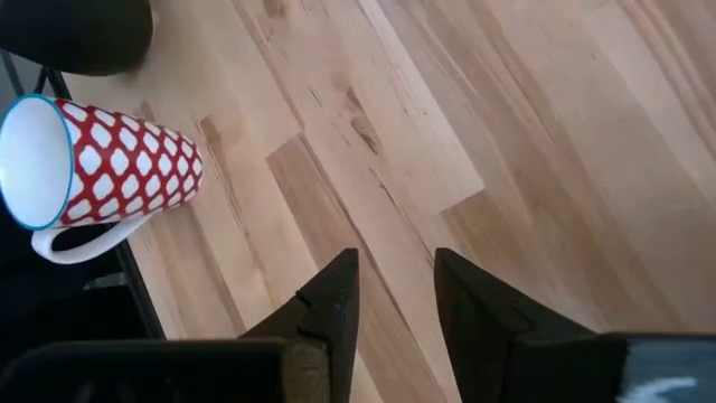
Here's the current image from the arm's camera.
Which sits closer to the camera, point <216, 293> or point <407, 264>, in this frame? point <407, 264>
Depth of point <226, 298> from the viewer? about 307 millimetres
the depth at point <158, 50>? about 327 millimetres
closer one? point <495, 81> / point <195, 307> point <495, 81>
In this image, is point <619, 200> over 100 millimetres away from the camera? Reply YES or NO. YES
